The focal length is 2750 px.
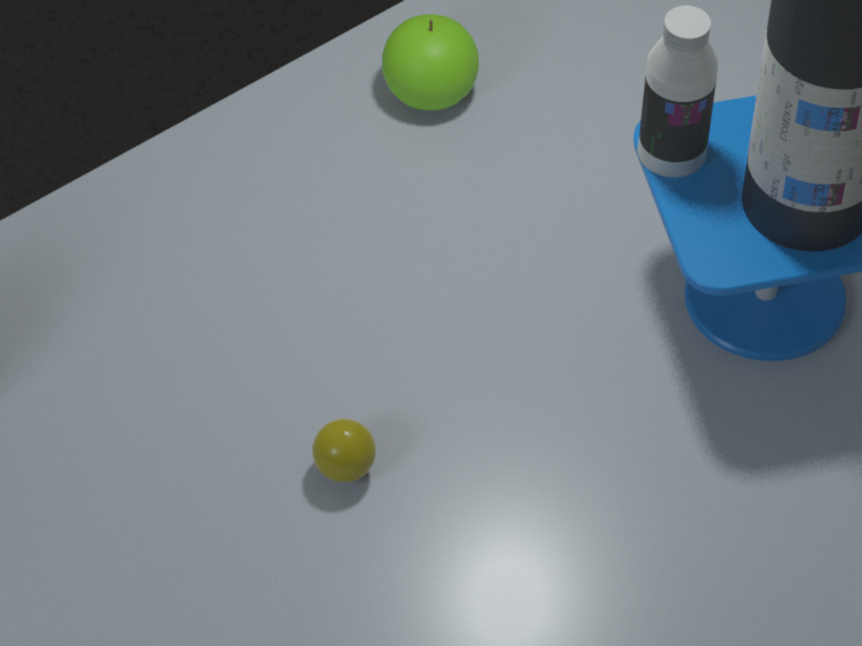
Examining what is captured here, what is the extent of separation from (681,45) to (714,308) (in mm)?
241

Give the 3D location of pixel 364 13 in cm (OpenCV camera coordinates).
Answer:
(-8.3, -38.3, 340.5)

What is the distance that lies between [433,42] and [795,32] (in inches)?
16.07

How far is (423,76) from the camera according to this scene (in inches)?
79.70

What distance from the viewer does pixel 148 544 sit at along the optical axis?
5.975ft

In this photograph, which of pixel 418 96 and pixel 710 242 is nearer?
pixel 710 242

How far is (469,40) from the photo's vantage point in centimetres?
204.1

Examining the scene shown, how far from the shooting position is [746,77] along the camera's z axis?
2098 millimetres

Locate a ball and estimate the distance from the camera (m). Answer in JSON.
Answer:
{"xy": [343, 450], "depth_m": 1.824}

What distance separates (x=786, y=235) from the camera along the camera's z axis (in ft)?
5.960

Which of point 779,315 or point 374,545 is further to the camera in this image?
point 779,315

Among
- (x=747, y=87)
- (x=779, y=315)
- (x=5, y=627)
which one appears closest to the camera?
(x=5, y=627)

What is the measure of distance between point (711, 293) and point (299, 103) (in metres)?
0.417

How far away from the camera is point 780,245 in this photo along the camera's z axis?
182.6cm

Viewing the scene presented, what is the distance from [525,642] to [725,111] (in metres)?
0.400

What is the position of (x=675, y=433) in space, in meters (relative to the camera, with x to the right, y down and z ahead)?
(0.168, 0.076, 1.885)

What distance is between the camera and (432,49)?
2.023 metres

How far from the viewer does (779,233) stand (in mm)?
1818
